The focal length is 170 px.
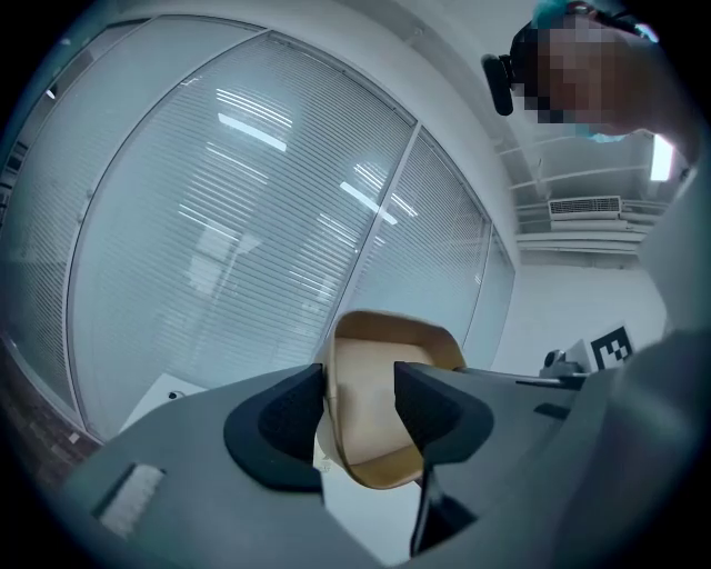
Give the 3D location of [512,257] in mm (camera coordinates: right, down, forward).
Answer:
(1848, -316, 1553)

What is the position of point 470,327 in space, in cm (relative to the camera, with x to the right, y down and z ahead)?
(86.6, 33.1, 111.4)

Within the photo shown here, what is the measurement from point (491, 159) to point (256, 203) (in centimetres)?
220.2

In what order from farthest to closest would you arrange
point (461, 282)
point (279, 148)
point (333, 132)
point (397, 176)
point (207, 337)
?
point (461, 282), point (397, 176), point (333, 132), point (279, 148), point (207, 337)

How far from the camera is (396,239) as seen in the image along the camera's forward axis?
2.424 feet

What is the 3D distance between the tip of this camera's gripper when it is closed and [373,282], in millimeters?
598

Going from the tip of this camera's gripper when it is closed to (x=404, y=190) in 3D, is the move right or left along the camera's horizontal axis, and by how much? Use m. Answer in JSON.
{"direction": "right", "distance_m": 0.229}

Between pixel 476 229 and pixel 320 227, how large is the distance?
1.186m

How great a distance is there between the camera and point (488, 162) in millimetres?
1197

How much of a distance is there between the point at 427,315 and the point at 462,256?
503mm

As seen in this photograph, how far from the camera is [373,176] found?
2.181 ft

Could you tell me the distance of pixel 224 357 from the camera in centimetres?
45.1

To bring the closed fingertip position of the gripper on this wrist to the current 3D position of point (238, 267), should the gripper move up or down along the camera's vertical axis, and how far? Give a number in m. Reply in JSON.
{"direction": "up", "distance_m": 0.106}

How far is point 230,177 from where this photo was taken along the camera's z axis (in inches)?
16.31

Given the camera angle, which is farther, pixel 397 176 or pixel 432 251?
pixel 432 251

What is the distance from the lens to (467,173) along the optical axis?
3.259 ft

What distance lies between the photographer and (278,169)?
0.486 m

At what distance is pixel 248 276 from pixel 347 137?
2.268 ft

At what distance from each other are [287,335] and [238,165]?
61.1cm

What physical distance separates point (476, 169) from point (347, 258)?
55.72 inches

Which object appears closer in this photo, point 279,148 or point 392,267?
point 279,148

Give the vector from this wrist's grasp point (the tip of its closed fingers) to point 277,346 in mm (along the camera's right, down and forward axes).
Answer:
(-288, 167, 429)

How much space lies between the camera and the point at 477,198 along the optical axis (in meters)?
1.077

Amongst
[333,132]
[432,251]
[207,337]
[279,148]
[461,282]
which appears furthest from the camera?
[461,282]

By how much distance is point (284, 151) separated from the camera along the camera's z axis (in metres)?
0.485

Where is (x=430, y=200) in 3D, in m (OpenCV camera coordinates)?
(0.413, -0.468, 0.840)

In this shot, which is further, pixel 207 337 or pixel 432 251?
pixel 432 251
